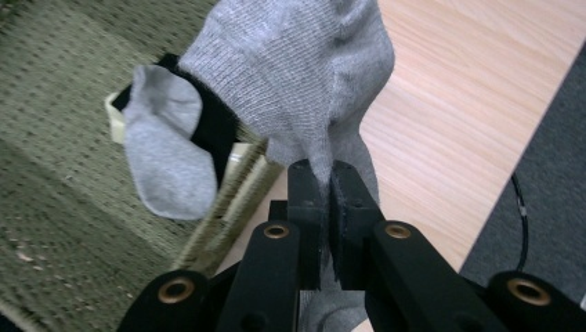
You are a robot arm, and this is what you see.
i need the depth for the spot at (x=21, y=132) about 32.9cm
distance from the spot at (x=322, y=91) to the spot at (x=140, y=165)? about 22.7cm
Tell me the distance from the viewpoint to the spot at (x=232, y=168). about 28.1cm
Which lies at the greater depth: the spot at (x=348, y=230) or the spot at (x=140, y=165)? the spot at (x=140, y=165)
Quick one: depth of the spot at (x=223, y=78)? about 8.6cm
